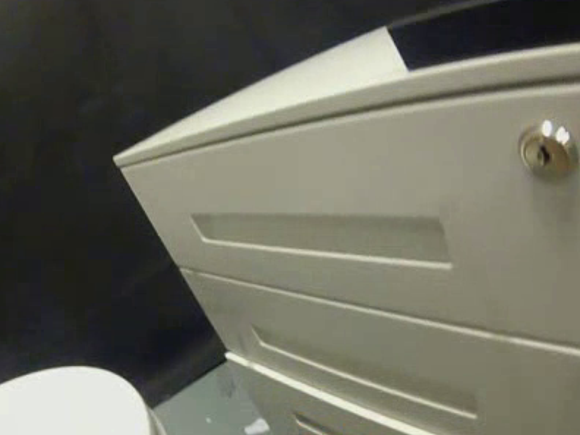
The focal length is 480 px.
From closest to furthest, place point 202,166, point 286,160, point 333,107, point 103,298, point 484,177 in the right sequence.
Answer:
point 484,177 < point 333,107 < point 286,160 < point 202,166 < point 103,298

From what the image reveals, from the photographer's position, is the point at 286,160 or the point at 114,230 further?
the point at 114,230

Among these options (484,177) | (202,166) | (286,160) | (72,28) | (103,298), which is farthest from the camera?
(103,298)

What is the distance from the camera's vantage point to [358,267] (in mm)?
285

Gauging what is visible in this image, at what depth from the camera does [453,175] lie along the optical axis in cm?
19.7

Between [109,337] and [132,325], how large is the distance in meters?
0.069

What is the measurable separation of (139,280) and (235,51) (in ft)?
2.320

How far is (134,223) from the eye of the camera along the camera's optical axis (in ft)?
3.492

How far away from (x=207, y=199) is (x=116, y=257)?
0.775m

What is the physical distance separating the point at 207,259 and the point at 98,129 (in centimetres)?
68.5

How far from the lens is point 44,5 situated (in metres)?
0.846

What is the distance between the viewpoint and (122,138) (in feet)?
3.329

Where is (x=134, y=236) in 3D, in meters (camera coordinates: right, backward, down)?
(-0.359, -1.069, 0.048)

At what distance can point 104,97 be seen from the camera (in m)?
0.972

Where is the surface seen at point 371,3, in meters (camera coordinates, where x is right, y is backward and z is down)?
(0.224, -1.046, -0.586)

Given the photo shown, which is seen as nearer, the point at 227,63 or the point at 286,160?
the point at 286,160

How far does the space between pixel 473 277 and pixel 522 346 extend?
5.1cm

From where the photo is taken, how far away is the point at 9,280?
2.913 ft

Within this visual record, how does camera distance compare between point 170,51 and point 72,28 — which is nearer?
point 72,28

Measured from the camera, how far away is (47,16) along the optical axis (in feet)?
2.804

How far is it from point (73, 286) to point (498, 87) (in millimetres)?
1027

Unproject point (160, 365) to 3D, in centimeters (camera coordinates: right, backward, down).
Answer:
(-33.3, -118.0, 45.0)

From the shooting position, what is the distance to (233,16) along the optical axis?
1.153 meters
